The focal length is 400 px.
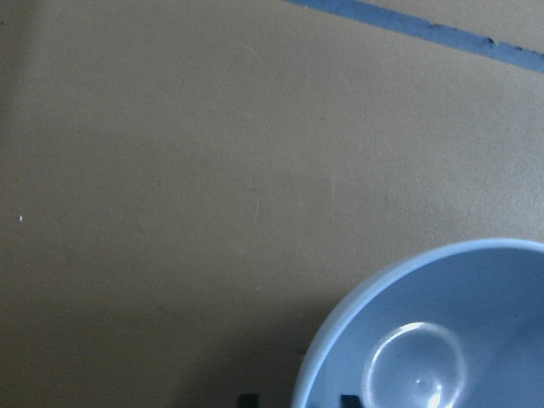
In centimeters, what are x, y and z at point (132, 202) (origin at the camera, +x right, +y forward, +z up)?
(-6.1, 17.1, 0.2)

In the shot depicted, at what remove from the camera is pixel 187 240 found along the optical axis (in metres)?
0.173

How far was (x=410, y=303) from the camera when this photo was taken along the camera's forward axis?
17.0 cm

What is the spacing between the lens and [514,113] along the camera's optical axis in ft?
0.629

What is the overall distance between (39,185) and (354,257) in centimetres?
14.1

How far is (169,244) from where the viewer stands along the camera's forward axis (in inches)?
6.76

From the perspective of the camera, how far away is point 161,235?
0.172 meters

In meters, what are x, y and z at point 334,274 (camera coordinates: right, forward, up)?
(0.028, 0.179, -0.031)

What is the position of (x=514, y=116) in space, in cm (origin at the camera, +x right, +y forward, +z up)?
(11.8, 19.1, 4.3)

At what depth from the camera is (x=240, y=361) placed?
0.566 ft

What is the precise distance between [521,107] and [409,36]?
6.5 centimetres

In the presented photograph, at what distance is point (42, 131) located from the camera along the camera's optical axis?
16.9cm

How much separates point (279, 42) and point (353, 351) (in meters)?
0.141

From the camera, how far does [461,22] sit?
0.627 ft

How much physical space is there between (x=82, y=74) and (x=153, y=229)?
2.91 inches

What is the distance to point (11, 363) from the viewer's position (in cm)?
16.3

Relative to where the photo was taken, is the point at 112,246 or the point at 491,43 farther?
the point at 491,43

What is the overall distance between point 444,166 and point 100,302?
16.6cm

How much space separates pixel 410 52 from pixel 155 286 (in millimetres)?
159
